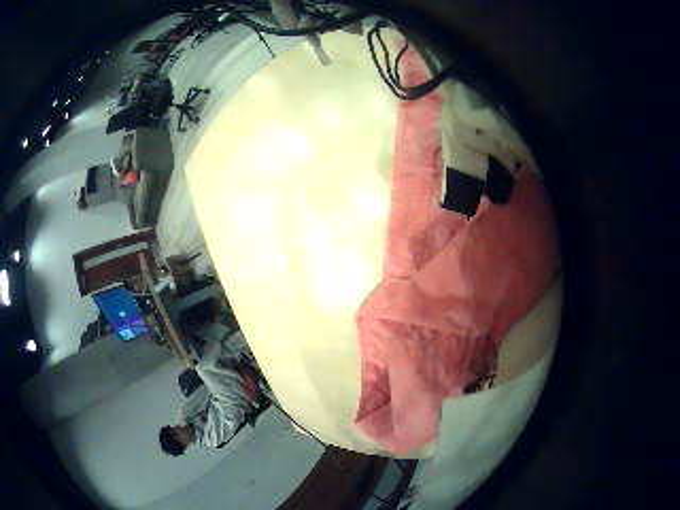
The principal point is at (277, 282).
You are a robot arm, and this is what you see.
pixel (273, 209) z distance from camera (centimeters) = 17.4
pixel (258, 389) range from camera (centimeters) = 115.9
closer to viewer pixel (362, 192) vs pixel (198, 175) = pixel (362, 192)
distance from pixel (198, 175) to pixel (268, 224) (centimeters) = 19.9
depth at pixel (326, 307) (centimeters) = 17.6
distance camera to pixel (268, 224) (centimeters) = 18.5
